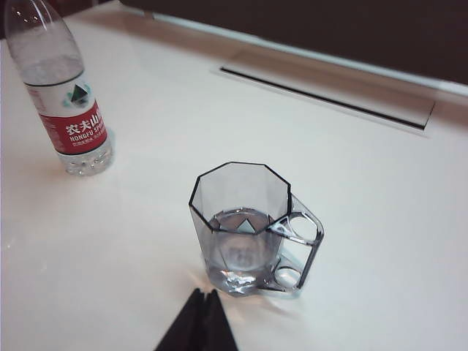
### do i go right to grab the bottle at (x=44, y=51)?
no

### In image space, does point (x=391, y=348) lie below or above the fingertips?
below

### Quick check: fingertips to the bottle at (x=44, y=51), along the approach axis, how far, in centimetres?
~26.7 cm

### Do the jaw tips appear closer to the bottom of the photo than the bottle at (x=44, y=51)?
yes

